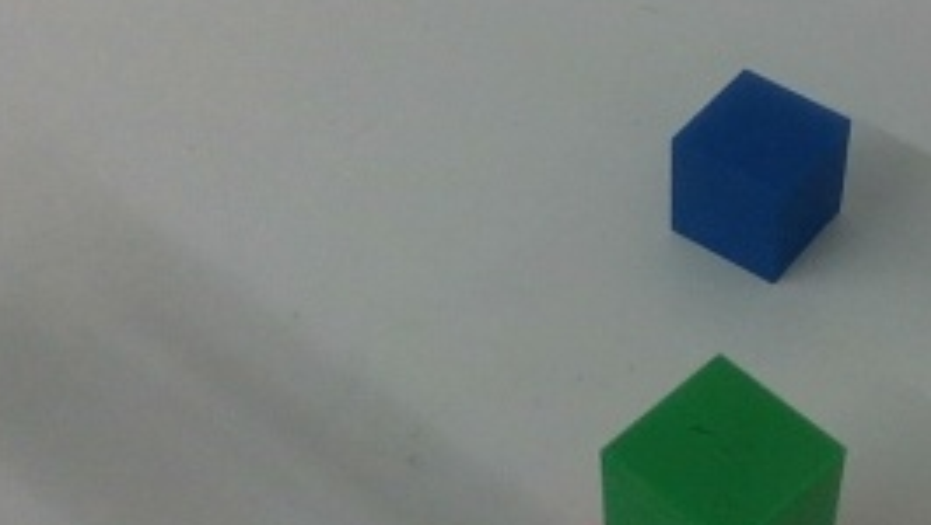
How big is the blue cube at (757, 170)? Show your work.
Real size ≈ 6.4 cm
Endpoints: (717, 250), (794, 97)
Size in pixels = √((794 − 717)² + (250 − 97)²) = 171 px
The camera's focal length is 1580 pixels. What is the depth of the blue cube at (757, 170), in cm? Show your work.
Depth = focal length × real size / size in pixels = 1580 × 6.4 / 171 = 59.1 cm
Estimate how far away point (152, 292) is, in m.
0.598
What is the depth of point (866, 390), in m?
0.580
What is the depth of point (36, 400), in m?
0.569
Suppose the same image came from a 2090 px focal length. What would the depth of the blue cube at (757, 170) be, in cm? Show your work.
Depth = focal length × real size / size in pixels = 2090 × 6.4 / 171 = 78.2 cm
